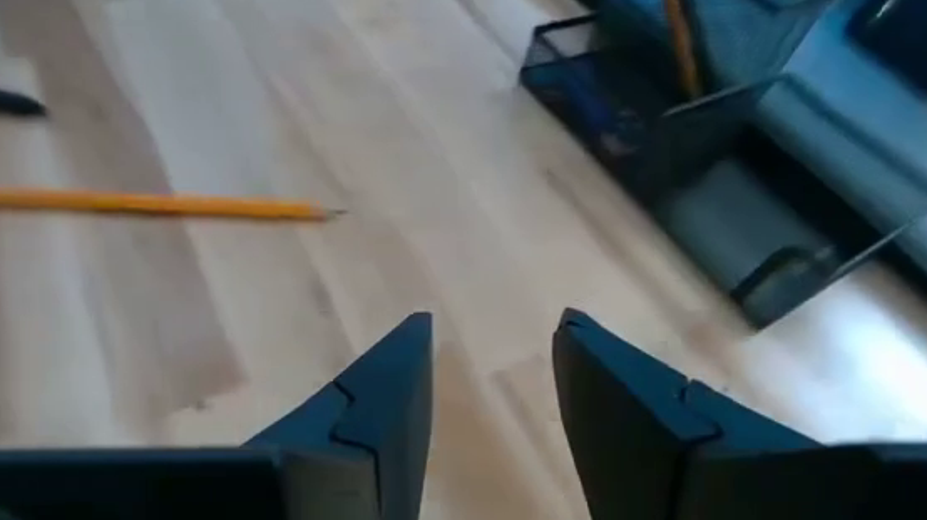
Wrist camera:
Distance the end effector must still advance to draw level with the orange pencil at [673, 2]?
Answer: Approximately 23.2 centimetres.
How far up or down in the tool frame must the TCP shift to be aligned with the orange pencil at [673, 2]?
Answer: Up: 7.5 centimetres.
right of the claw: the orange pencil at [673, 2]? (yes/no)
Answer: Yes.
